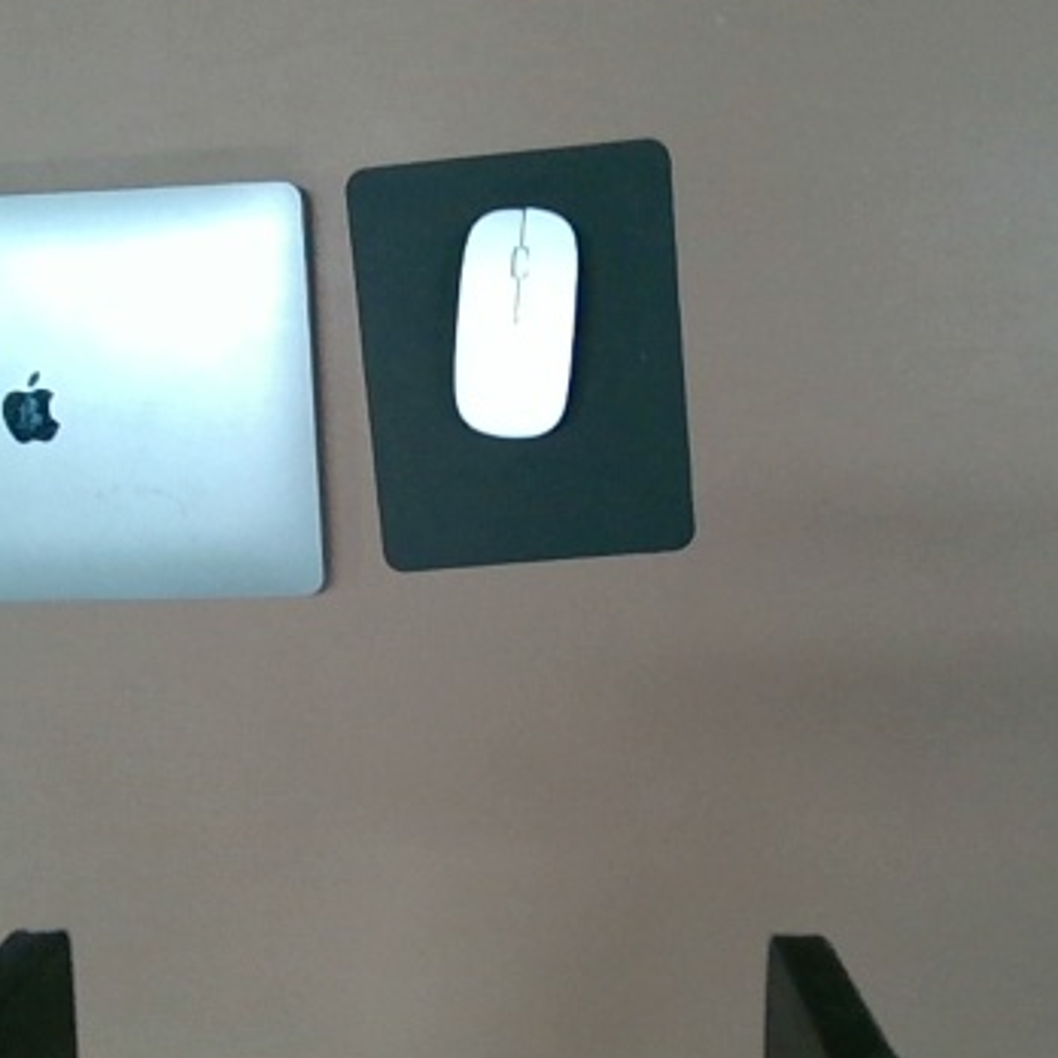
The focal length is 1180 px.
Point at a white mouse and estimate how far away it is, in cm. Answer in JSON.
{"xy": [521, 256], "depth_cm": 58.0}
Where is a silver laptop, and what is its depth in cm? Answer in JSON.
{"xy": [34, 393], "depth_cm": 61.9}
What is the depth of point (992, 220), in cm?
58.6
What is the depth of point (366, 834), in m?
0.656
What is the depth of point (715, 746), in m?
0.638
